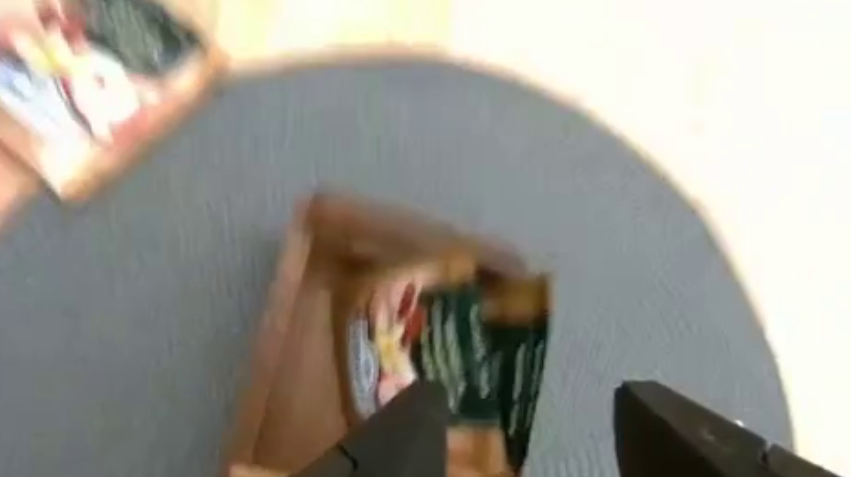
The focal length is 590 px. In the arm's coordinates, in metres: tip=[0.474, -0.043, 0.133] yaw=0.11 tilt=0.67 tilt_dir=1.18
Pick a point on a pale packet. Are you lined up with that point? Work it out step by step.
Pale packet: pixel (443, 351)
Where the gripper would land if lowered straight down: (379, 405)
Error right in the image ≈ 0.006 m
Error up in the image ≈ 0.015 m
Image right, in the arm's axes = (cos(yaw), sin(yaw)) = (cos(0.11), sin(0.11)) = (0.994, 0.110)
Image up, in the arm's axes = (-sin(yaw), cos(yaw)) = (-0.110, 0.994)
Move = error right · image right + error up · image up = 0.006 · (0.994, 0.110) + 0.015 · (-0.110, 0.994) = (0.004, 0.016) m
Target = tip + move = (0.474, -0.043) + (0.004, 0.016) = (0.478, -0.027) m
Length of the move = √(0.004² + 0.016²) = 0.016 m
Lined up (within 0.02 m)? 0.016 < 0.02, so yes
